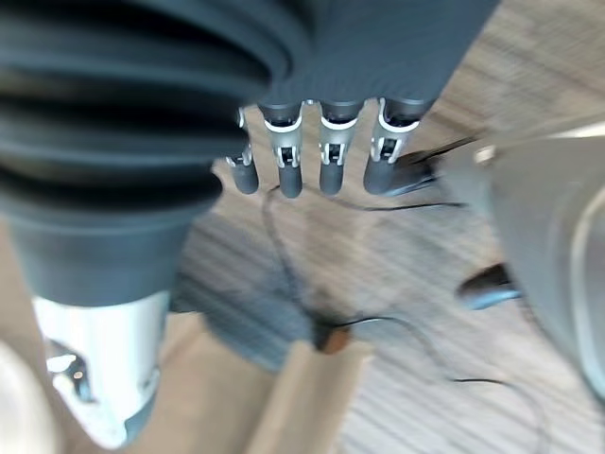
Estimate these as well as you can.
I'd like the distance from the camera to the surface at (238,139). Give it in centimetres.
Roughly 7.1 centimetres.
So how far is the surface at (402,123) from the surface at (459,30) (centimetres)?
Roughly 5.1 centimetres.
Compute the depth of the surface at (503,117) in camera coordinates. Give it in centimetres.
Roughly 64.7 centimetres.
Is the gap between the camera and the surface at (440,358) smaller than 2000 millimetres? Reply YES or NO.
YES.
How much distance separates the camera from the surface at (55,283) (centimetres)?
Roughly 7.8 centimetres.
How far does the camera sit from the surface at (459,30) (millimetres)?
Roughly 68 millimetres.
